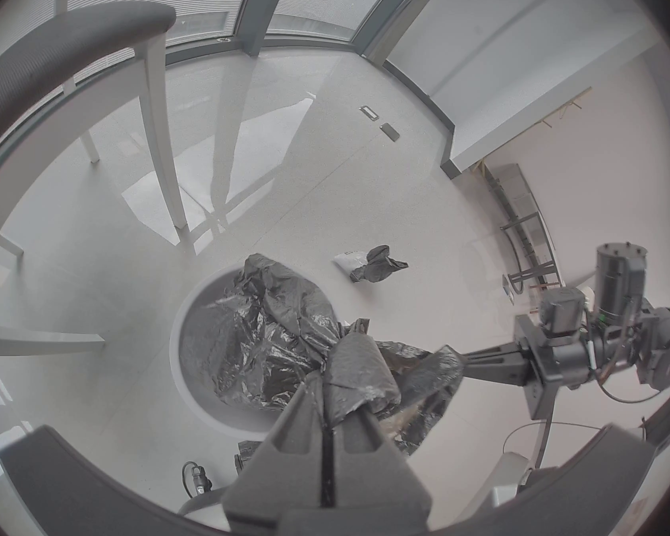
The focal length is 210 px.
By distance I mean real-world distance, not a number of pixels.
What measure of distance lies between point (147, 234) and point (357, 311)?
1.947ft

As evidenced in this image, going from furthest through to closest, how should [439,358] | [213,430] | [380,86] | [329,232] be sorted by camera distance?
[380,86], [329,232], [213,430], [439,358]

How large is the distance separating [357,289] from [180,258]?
485 millimetres

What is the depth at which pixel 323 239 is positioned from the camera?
610 mm

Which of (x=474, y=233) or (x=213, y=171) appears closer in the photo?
(x=213, y=171)

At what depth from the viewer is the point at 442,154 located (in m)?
1.444

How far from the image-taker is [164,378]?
31.2 centimetres

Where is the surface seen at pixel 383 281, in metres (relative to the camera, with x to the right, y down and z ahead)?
(0.163, 0.047, 0.683)

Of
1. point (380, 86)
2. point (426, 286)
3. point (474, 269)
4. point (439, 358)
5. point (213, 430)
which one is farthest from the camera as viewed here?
point (380, 86)

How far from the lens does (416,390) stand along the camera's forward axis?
16.3cm

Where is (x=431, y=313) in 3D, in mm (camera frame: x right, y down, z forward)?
(386, 180, 774)

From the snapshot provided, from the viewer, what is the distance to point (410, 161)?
1.069 metres

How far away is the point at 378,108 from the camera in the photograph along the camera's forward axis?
1.133 meters

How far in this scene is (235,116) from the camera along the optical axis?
0.575m

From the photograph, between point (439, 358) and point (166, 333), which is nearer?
point (439, 358)

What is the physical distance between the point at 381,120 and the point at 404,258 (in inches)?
36.31

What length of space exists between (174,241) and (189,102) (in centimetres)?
55.5

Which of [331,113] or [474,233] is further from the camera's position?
[474,233]

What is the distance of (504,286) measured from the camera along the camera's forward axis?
1.368 meters

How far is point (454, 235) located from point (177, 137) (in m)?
1.333

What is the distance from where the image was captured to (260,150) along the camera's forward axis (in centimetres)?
58.7

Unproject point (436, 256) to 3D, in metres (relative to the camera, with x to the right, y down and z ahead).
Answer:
(0.469, -0.054, 0.901)

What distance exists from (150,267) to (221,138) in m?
0.453
